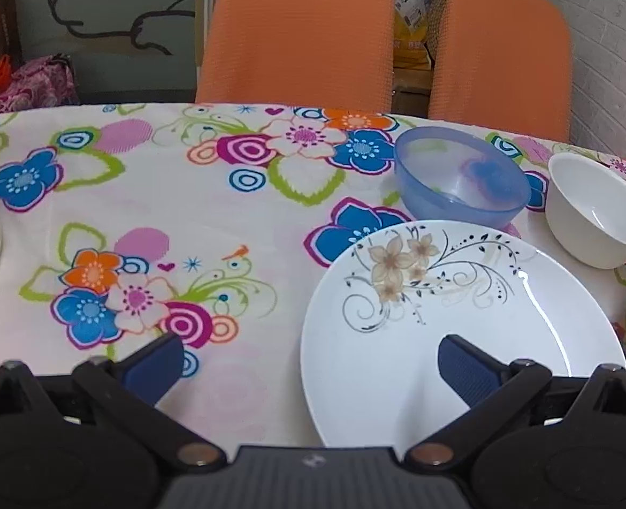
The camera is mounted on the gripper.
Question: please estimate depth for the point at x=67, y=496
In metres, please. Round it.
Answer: It's 0.04 metres away.

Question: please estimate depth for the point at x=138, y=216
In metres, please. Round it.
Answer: It's 0.25 metres away.

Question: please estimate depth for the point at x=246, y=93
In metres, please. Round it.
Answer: It's 0.73 metres away.

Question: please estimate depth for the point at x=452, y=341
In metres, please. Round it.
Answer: It's 0.13 metres away.

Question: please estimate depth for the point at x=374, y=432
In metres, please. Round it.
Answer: It's 0.16 metres away.

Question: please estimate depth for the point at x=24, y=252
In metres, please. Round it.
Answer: It's 0.21 metres away.

